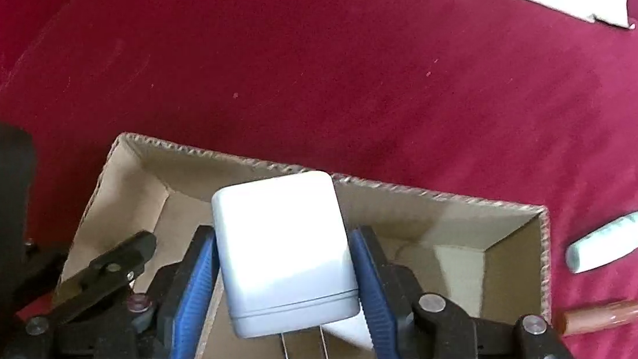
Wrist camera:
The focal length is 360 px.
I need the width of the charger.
Around 4.0cm
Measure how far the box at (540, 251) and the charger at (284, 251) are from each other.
Around 11.0cm
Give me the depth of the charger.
Around 10.5cm
